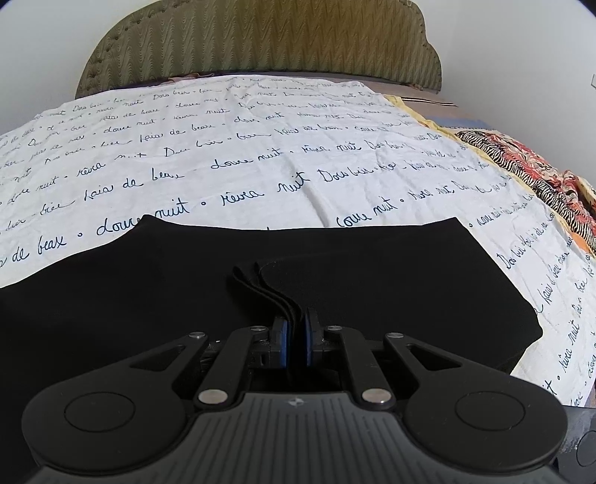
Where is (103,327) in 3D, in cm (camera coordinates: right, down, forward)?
(-11.7, 4.8, 13.6)

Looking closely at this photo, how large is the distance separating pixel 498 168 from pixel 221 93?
624 mm

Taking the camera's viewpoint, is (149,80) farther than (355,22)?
No

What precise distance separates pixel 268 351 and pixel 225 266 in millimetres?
104

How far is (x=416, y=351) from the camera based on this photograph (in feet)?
0.278

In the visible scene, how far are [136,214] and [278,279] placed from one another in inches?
5.90

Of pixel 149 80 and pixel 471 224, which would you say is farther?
pixel 149 80

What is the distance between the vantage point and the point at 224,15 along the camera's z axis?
714 millimetres

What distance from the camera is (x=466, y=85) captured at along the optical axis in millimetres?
1432

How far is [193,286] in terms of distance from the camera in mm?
172

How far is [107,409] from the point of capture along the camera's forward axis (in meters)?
0.046

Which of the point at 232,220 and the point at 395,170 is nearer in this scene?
the point at 232,220

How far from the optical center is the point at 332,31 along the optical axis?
0.961 meters

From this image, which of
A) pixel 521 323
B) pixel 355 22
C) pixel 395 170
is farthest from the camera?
pixel 355 22

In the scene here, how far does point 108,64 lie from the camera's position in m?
0.615

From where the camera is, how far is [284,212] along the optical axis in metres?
0.259

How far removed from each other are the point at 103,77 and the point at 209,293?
961mm

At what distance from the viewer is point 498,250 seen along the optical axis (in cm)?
27.0

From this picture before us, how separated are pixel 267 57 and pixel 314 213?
100.4 centimetres

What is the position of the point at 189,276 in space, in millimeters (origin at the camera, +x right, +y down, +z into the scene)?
(-71, 18, 177)

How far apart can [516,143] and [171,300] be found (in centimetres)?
126.7

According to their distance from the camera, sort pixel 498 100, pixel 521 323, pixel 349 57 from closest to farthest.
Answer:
pixel 521 323, pixel 349 57, pixel 498 100

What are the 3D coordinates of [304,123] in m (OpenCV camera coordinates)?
(0.014, -0.205, 0.424)
